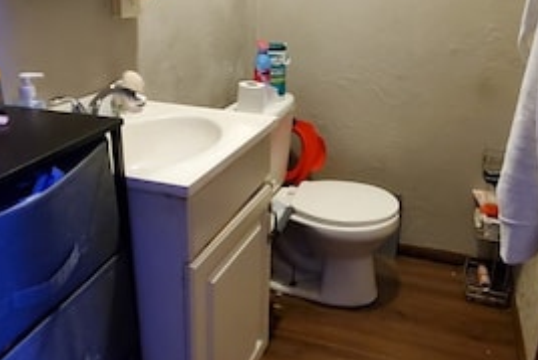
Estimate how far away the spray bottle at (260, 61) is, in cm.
195.1
